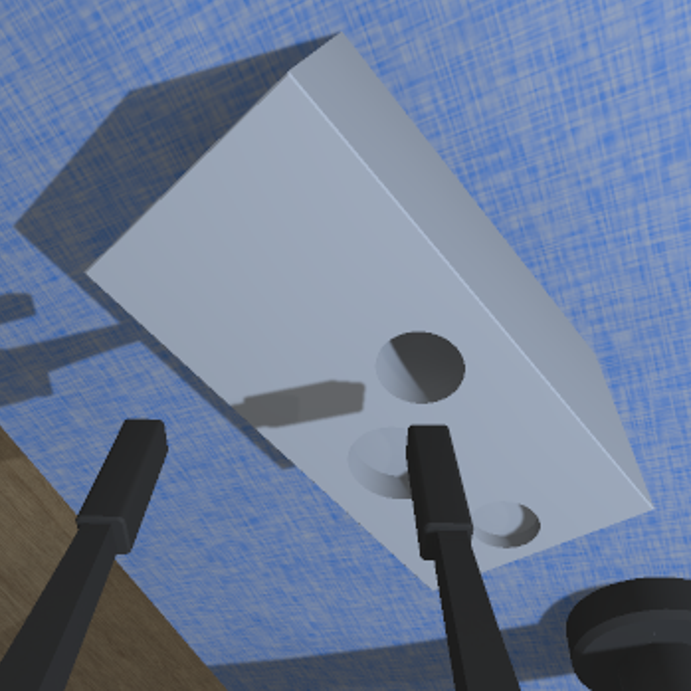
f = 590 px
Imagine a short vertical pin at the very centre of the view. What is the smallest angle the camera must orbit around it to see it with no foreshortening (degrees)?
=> ~55°.
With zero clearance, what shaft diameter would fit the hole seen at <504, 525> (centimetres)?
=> ~2.1 centimetres.
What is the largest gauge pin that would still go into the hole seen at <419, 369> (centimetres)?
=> ~2.3 centimetres.
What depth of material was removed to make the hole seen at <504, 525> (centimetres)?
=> ~0.5 centimetres.
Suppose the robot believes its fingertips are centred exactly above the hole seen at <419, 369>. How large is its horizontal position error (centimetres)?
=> ~3.0 centimetres.
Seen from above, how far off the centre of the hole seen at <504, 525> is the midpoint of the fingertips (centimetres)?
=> ~7.9 centimetres.
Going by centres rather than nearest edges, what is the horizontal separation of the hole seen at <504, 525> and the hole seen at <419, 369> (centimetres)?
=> ~6.3 centimetres.
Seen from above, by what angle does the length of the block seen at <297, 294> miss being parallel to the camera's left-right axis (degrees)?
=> ~49°.
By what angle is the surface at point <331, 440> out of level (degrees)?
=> ~0°.
